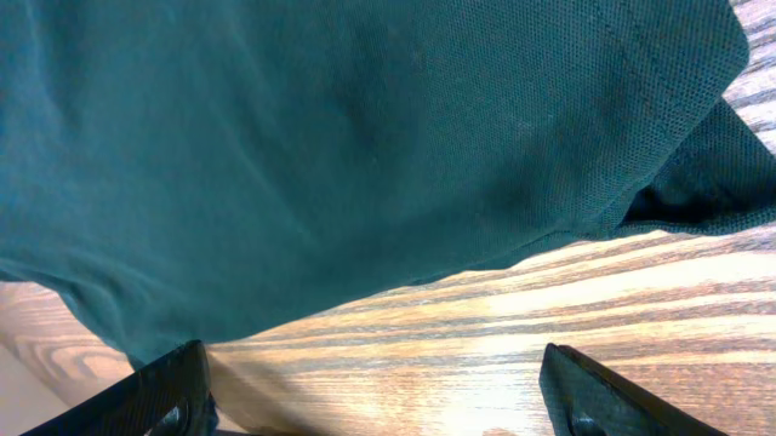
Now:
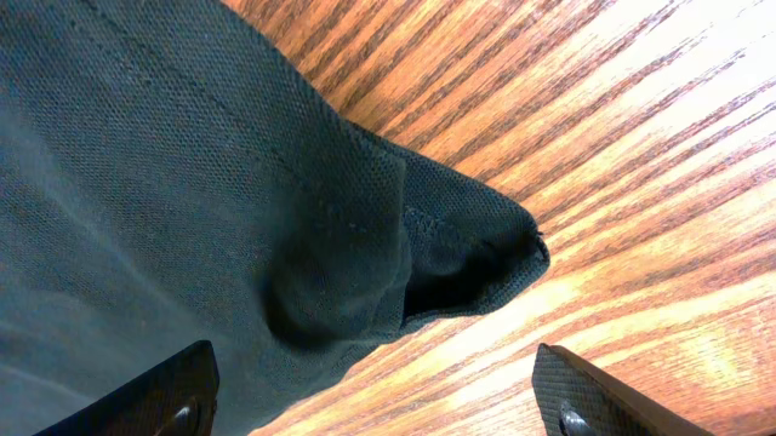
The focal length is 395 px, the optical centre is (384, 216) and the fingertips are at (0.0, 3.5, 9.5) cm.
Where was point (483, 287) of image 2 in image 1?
[714, 215]
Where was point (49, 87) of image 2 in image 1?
out of view
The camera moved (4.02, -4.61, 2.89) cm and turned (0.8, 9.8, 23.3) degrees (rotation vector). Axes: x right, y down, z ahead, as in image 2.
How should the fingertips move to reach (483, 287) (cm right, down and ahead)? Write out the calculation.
Same point in image 1: (714, 215)
Lens distortion: small
With the camera's turn undone = (714, 215) rotated by (-0.8, -9.8, -23.3) degrees = (592, 117)
Shift in y = 117 - 287 = -170 px
Pixels from centre = 117 - 216 = -99 px
Depth = (focal length × move down - pixels from centre × move ahead) / shift = (395 × (-4.61) - (-99) × 2.89) / (-170) = (-1820.95 - (-286.11)) / (-170) = -1534.84 / (-170) = 9.0 cm
Right of the camera = (x - centre x) × depth / focal length = (483 - 384) × 9.0 / 395 = 2.3 cm
Down from the camera = (y - centre y) × depth / focal length = (287 - 216) × 9.0 / 395 = 1.6 cm
Offset = (right, down, depth) - fingertips = (2.3, 1.6, 9.0) - (0.0, 3.5, 9.5) = (2.3, -1.9, -0.5) cm
Between the fingers? no
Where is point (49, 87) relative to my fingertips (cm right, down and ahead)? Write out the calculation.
Same point in image 1: out of view, so can't triangulate
Depth ≈ 7.6 cm
Right of the camera = (x - centre x) × depth / focal length = (49 - 384) × 7.6 / 395 = -6.4 cm
Down from the camera = (y - centre y) × depth / focal length = (87 - 216) × 7.6 / 395 = -2.5 cm
Offset = (right, down, depth) - fingertips = (-6.4, -2.5, 7.6) - (0.0, 3.5, 9.5) = (-6.4, -6.0, -1.9) cm
Between the fingers? no
